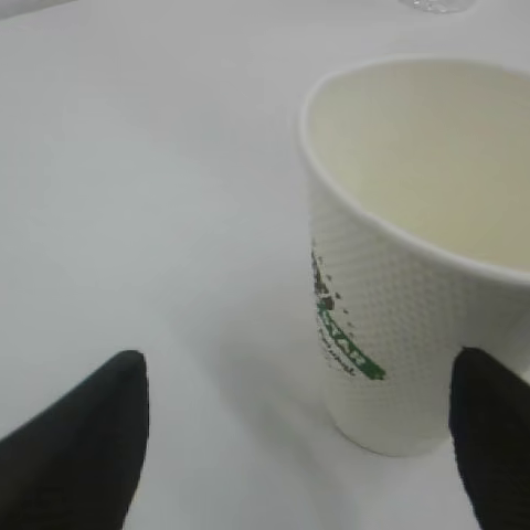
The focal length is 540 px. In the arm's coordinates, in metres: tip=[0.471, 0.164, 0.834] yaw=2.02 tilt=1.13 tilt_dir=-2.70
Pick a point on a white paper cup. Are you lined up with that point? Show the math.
White paper cup: pixel (457, 266)
Spot straight below the gripper: (289, 517)
Gap right in the picture ≈ 0.030 m
Gap up in the picture ≈ 0.011 m
Picture right, in the arm's axes = (cos(yaw), sin(yaw)) = (cos(2.02), sin(2.02)) = (-0.434, 0.901)
Picture up, in the arm's axes = (-sin(yaw), cos(yaw)) = (-0.901, -0.434)
Move = gap right × picture right + gap up × picture up = 0.030 × (-0.434, 0.901) + 0.011 × (-0.901, -0.434) = (-0.023, 0.022) m
Goal = tip + move = (0.471, 0.164) + (-0.023, 0.022) = (0.448, 0.186) m
Length of the move = √((-0.023)² + 0.022²) = 0.032 m
Lined up (within 0.02 m)? 0.032 ≥ 0.02, so no
